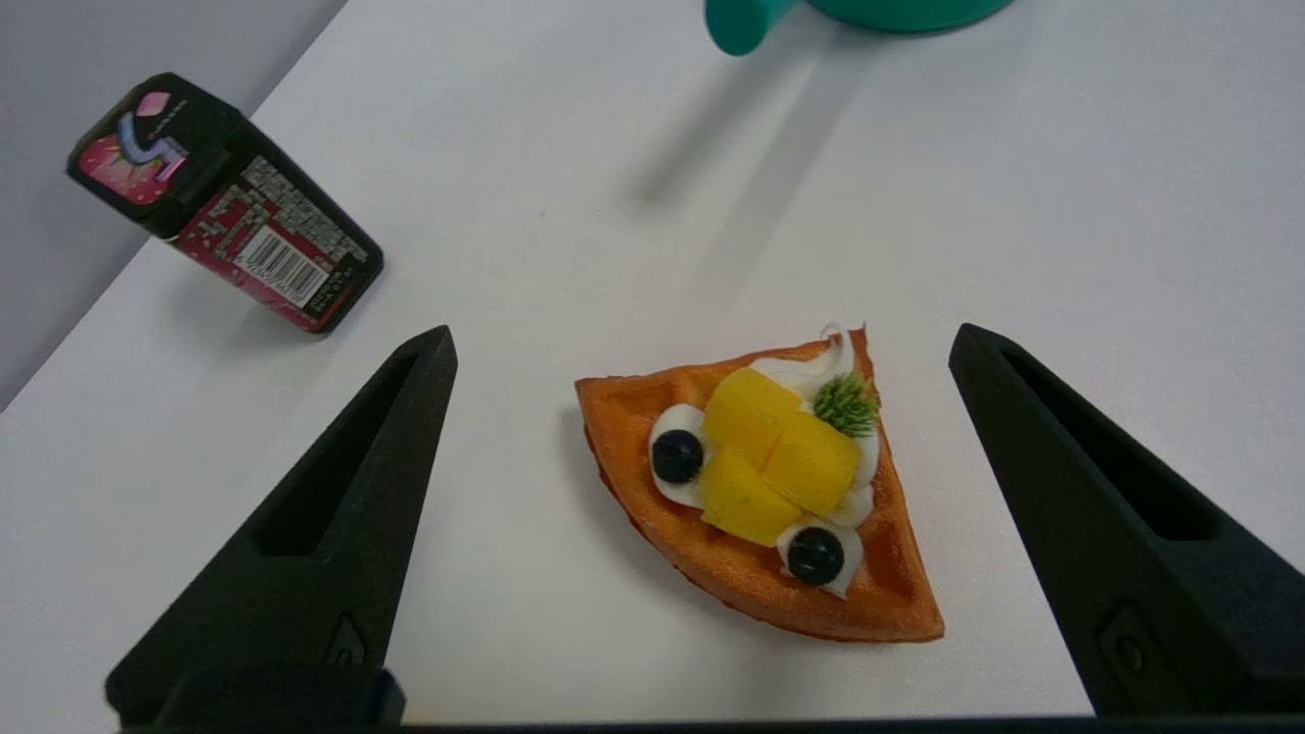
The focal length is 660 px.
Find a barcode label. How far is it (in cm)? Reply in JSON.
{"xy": [269, 258], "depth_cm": 20.7}
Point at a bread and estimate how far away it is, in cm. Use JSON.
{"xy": [885, 613], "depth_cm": 15.0}
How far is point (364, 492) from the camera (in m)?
0.08
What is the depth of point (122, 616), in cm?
22.2
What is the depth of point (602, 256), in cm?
23.9
